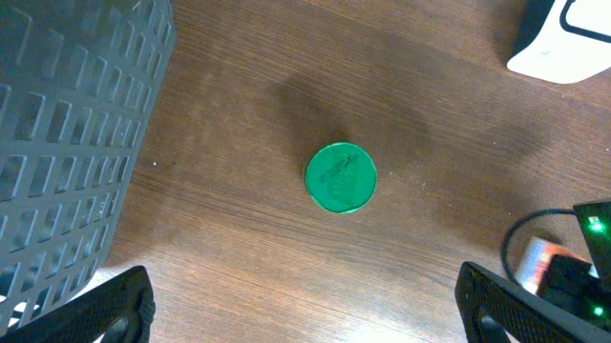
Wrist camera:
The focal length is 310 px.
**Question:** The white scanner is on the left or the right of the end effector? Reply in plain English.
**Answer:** The side of the gripper that the white scanner is on is the right.

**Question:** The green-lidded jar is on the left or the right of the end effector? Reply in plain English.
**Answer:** The side of the gripper that the green-lidded jar is on is the right.

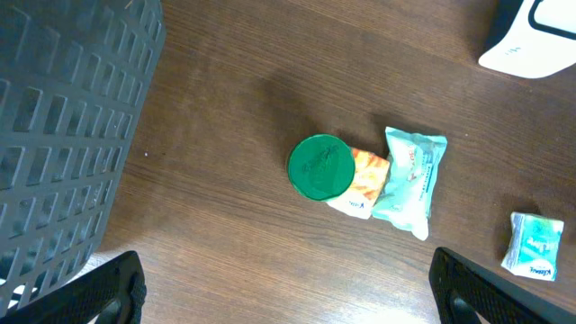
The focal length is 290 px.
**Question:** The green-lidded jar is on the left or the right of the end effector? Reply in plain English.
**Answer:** The side of the gripper that the green-lidded jar is on is the right.

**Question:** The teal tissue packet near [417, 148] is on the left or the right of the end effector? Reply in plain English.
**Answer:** The side of the gripper that the teal tissue packet near [417, 148] is on is the right.

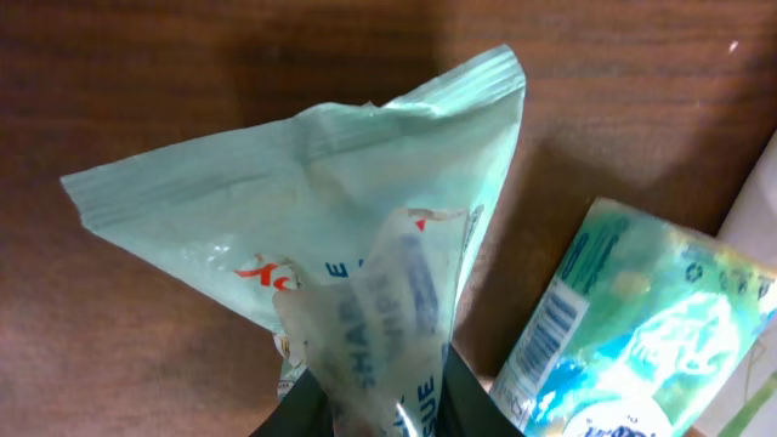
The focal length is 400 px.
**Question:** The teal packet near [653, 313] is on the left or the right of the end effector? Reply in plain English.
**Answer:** The side of the gripper that the teal packet near [653, 313] is on is the right.

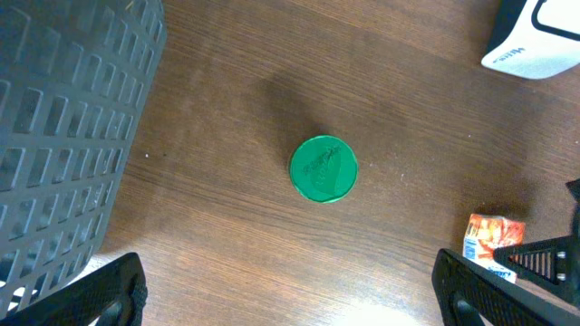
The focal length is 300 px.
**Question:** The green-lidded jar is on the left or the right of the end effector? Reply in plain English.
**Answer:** The side of the gripper that the green-lidded jar is on is the right.

